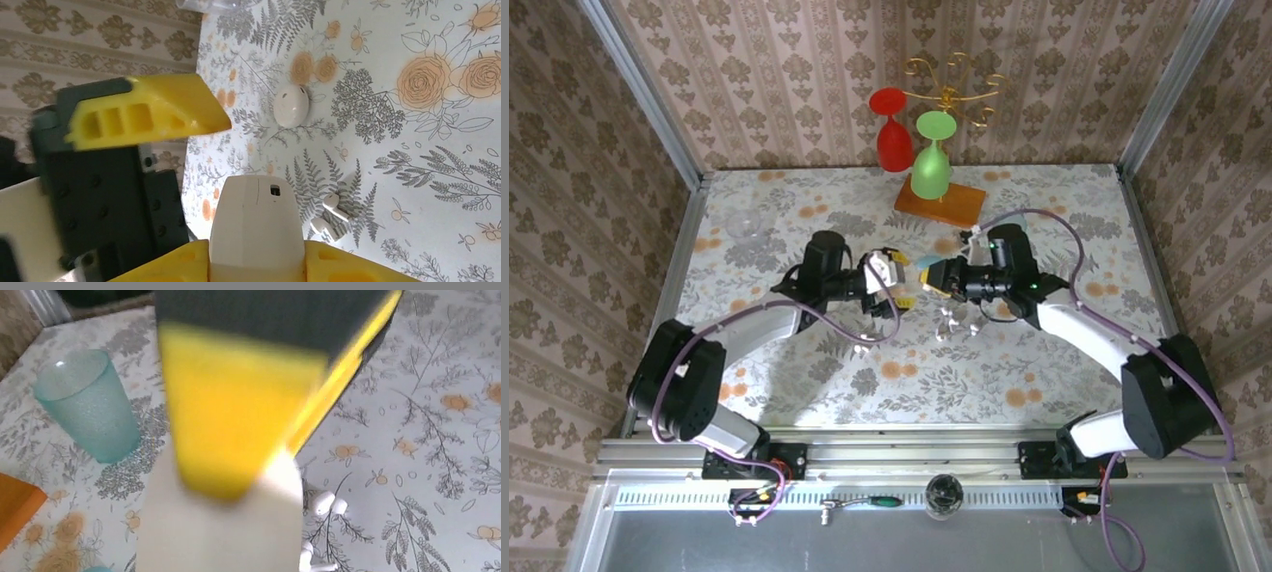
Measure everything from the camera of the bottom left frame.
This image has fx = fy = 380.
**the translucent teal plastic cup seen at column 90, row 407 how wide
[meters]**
~0.067 m

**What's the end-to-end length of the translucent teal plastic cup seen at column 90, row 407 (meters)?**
~0.111 m

